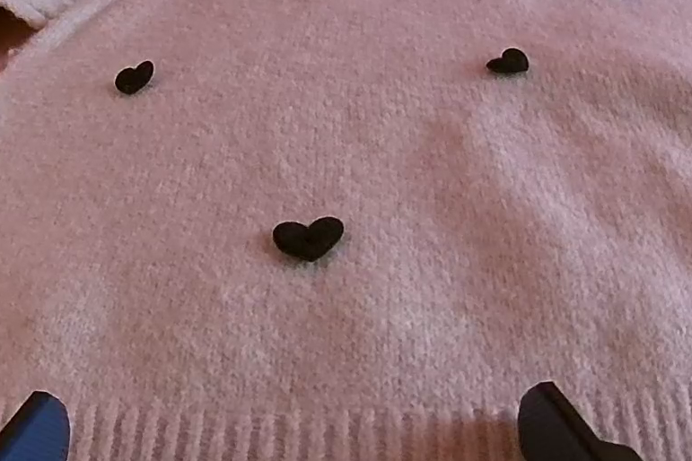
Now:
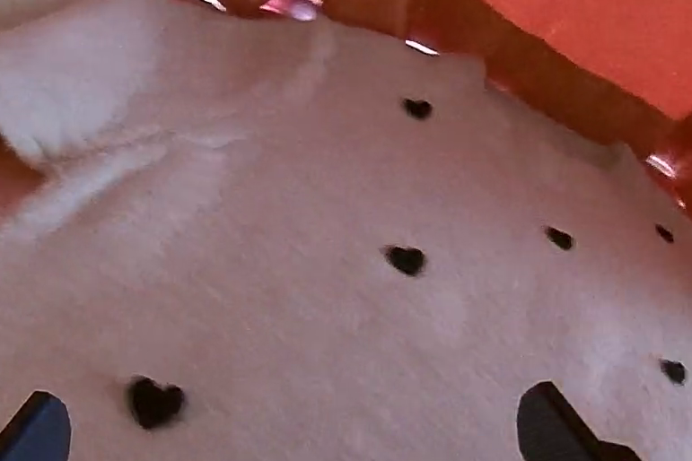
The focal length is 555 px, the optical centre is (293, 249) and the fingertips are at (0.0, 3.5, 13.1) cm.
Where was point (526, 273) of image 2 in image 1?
out of view
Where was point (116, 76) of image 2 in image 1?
out of view
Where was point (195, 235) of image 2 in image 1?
[161, 13]
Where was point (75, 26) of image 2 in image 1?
out of view
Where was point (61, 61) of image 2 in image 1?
out of view
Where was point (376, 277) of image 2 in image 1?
out of view
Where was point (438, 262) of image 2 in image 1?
out of view
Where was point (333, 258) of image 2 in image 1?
out of view
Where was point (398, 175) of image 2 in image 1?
out of view
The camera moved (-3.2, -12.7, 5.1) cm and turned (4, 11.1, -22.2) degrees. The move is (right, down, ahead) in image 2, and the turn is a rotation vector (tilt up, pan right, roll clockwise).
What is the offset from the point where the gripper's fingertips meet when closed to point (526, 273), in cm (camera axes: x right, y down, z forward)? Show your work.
In image 1: out of view, so can't triangulate
Estimated depth ≈ 25.6 cm
Right of the camera ≈ 11.4 cm
Down from the camera ≈ 1.2 cm
From the fingertips = (right, down, depth) - fingertips = (11.4, 1.2, 25.6) - (0.0, 3.5, 13.1) = (11.4, -2.3, 12.5) cm
Would the fingertips close on that exact spot? no
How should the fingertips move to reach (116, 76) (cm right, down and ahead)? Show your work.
In image 1: out of view, so can't triangulate
Estimated depth ≈ 23.1 cm
Right of the camera ≈ -8.0 cm
Down from the camera ≈ -7.7 cm
From the fingertips = (right, down, depth) - fingertips = (-8.0, -7.7, 23.1) - (0.0, 3.5, 13.1) = (-8.0, -11.2, 10.0) cm
Would the fingertips close on that exact spot? no
